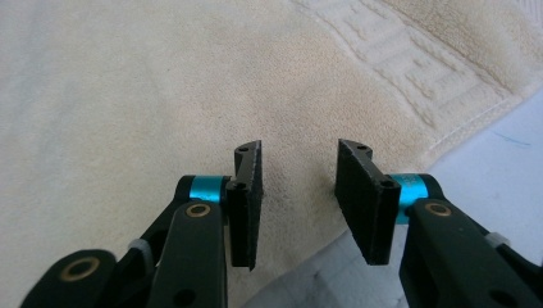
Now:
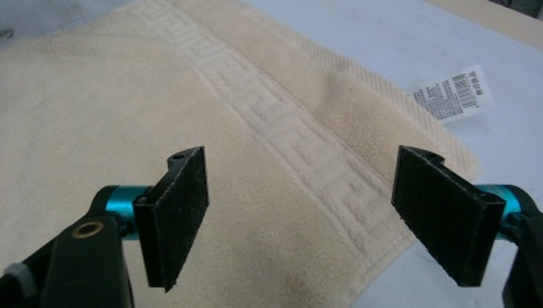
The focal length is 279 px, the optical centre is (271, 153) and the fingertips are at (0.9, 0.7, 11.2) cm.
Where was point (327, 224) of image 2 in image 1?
[387, 96]
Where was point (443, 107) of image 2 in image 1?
out of view
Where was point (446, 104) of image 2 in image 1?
out of view
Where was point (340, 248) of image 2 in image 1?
[403, 121]
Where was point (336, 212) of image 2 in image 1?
[398, 85]
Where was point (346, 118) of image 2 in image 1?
out of view
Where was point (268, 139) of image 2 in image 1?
[315, 10]
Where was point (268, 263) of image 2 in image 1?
[316, 130]
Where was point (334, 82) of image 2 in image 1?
out of view
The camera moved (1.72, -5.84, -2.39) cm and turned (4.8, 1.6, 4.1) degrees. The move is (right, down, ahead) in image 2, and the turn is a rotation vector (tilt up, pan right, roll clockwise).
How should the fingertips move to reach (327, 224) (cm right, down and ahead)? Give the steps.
Match in image 1: (387, 96)
Lens distortion: small
Corrected for the turn = (387, 96) rotated by (-4.8, -1.6, -4.1) degrees = (373, 113)
Shift in y = 113 − 224 = -111 px
Pixels from centre = 113 − 153 = -40 px
Depth = (focal length × move down − pixels from centre × move ahead) / shift = (279 × (-5.84) − (-40) × (-2.39)) / (-111) = (-1629.36 − 95.6) / (-111) = -1724.96 / (-111) = 15.5 cm
Right of the camera = (x − centre x) × depth / focal length = (327 − 271) × 15.5 / 279 = 3.1 cm
Down from the camera = (y − centre y) × depth / focal length = (224 − 153) × 15.5 / 279 = 3.9 cm
Offset = (right, down, depth) − fingertips = (3.1, 3.9, 15.5) − (0.9, 0.7, 11.2) = (2.2, 3.2, 4.3) cm
Would the fingertips close on that exact spot? no
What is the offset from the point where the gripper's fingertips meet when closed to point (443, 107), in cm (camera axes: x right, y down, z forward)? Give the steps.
Match in image 1: out of view, so can't triangulate
Estimated depth ≈ 18.2 cm
Right of the camera ≈ 11.4 cm
Down from the camera ≈ -3.1 cm
Offset = (right, down, depth) − fingertips = (11.4, -3.1, 18.2) − (0.9, 0.7, 11.2) = (10.5, -3.8, 7.0) cm
Would the fingertips close on that exact spot? no
